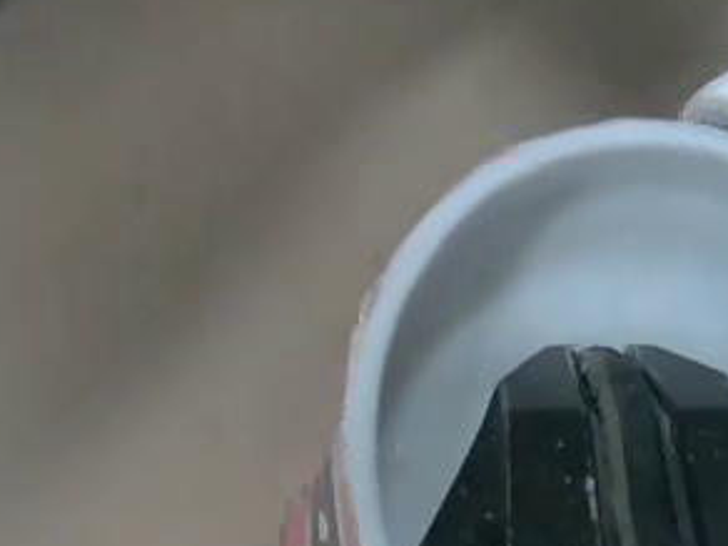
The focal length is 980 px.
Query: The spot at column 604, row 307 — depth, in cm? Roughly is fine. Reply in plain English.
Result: That's 10cm.
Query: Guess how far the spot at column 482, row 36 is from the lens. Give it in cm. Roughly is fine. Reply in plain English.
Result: Estimated at 25cm.
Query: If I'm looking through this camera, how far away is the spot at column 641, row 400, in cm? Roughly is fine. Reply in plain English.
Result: Around 7cm.
